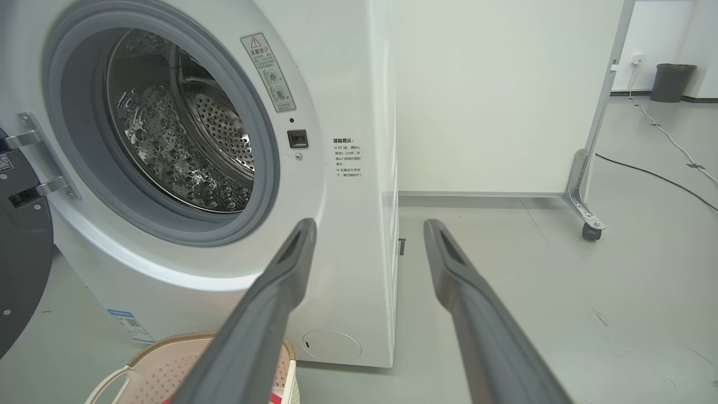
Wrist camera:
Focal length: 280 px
1. Of the surface at x=261, y=182 and the surface at x=495, y=81, which is a longer way from the camera?
(A) the surface at x=261, y=182 (B) the surface at x=495, y=81
(B)
2. Of the surface at x=302, y=235 and the surface at x=88, y=323, which is a longer way from the camera?
(A) the surface at x=88, y=323 (B) the surface at x=302, y=235
(A)
3. Of the surface at x=505, y=237 and the surface at x=378, y=85, which is a longer way from the camera?
(A) the surface at x=378, y=85 (B) the surface at x=505, y=237
(B)
4. The surface at x=594, y=83 closer than 28 centimeters to the lens?
(A) No (B) Yes
(A)
